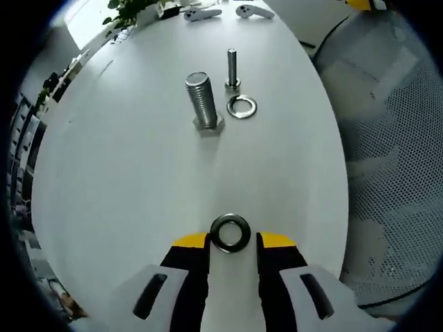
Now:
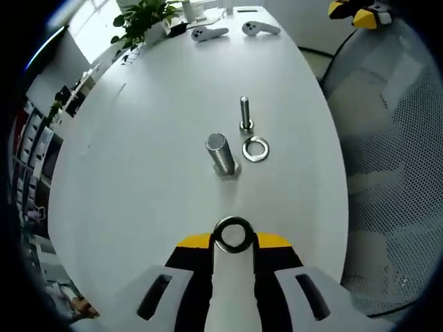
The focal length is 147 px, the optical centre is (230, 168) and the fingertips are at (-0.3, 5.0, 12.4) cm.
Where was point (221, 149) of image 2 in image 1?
[202, 85]
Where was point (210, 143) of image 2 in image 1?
[189, 80]
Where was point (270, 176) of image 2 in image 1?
[257, 134]
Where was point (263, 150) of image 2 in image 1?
[251, 108]
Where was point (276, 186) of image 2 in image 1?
[265, 145]
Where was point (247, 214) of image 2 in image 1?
[230, 181]
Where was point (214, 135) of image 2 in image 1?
[196, 73]
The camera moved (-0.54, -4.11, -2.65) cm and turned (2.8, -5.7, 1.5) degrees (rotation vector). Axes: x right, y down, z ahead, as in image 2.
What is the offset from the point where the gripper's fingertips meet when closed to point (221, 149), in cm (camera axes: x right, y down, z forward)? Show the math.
In image 1: (202, 85)
Lens distortion: too large to triangulate
Depth by eye: about 13.0 cm
Right of the camera = (x - centre x) * depth / focal length = (221 - 230) * 13.0 / 147 = -0.8 cm
Down from the camera = (y - centre y) * depth / focal length = (149 - 168) * 13.0 / 147 = -1.7 cm
From the fingertips = (right, down, depth) - fingertips = (-0.8, -1.7, 13.0) - (-0.3, 5.0, 12.4) = (-0.5, -6.7, 0.6) cm
Between the fingers? no
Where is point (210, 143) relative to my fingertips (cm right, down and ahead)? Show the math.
In image 1: (189, 80)
Lens distortion: too large to triangulate
Depth by eye: about 12.9 cm
Right of the camera: about -1.9 cm
Down from the camera: about -2.3 cm
From the fingertips = (right, down, depth) - fingertips = (-1.9, -2.3, 12.9) - (-0.3, 5.0, 12.4) = (-1.6, -7.3, 0.5) cm
Between the fingers? no
